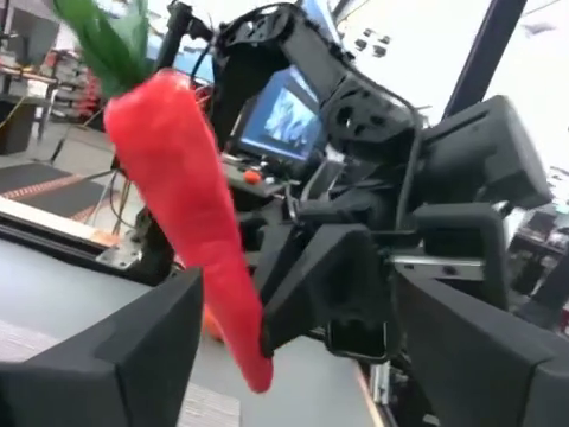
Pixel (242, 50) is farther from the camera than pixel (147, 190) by 32.4 centimetres.
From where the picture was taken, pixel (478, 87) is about 54.3 centimetres away.
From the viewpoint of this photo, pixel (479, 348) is 7.2 centimetres away.
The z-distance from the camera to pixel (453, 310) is 8.0 centimetres.
